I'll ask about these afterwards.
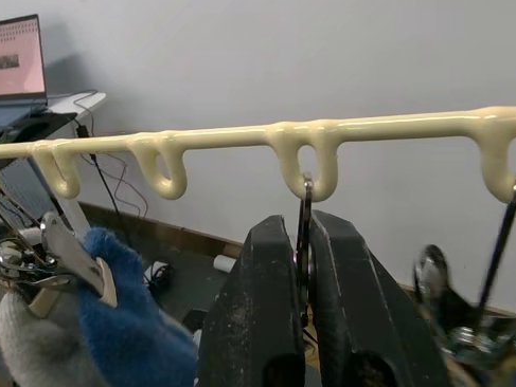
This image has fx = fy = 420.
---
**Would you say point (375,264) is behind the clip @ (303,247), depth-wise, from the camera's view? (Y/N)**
N

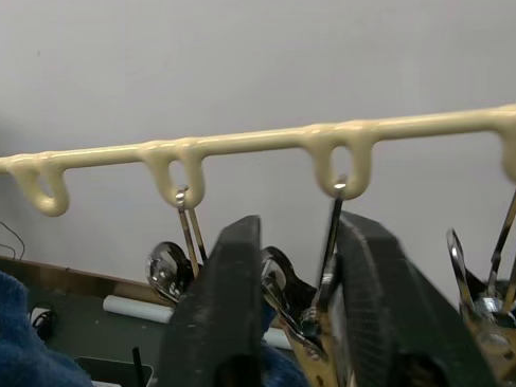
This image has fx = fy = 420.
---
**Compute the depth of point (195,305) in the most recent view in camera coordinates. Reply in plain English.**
It's 2.7 inches away.

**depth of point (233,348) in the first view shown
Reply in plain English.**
About 2.4 inches.

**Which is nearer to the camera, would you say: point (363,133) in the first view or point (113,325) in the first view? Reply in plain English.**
Point (363,133) in the first view is closest.

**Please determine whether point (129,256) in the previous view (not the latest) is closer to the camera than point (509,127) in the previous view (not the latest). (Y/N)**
N

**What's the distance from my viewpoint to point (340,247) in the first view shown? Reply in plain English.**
About 3.2 inches from the camera.

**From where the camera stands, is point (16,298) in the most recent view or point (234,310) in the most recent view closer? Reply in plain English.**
Point (234,310) in the most recent view is nearer the lens.

